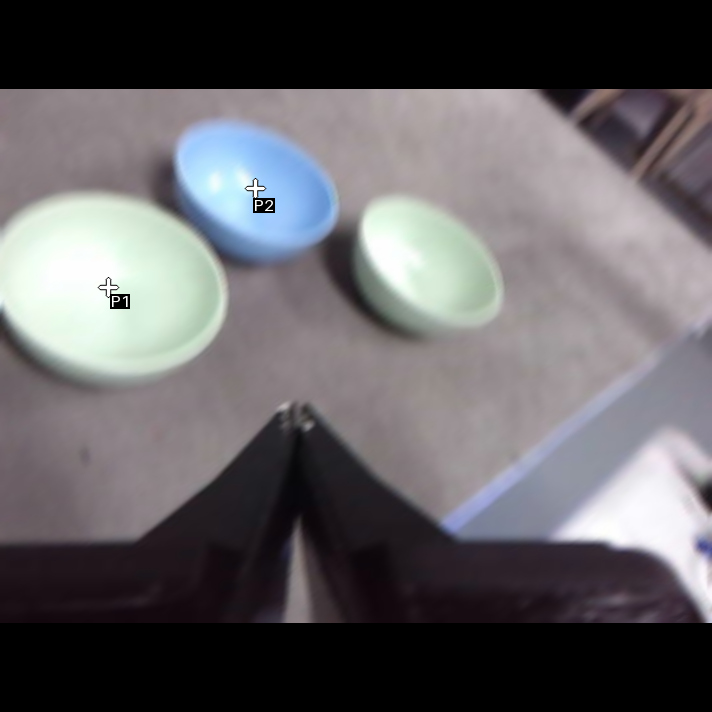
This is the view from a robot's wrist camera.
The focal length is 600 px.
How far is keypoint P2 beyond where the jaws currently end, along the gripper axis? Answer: ~43.1cm.
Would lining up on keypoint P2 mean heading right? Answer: No.
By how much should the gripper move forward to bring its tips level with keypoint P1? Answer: ~28.2cm.
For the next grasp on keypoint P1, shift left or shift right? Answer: Left.
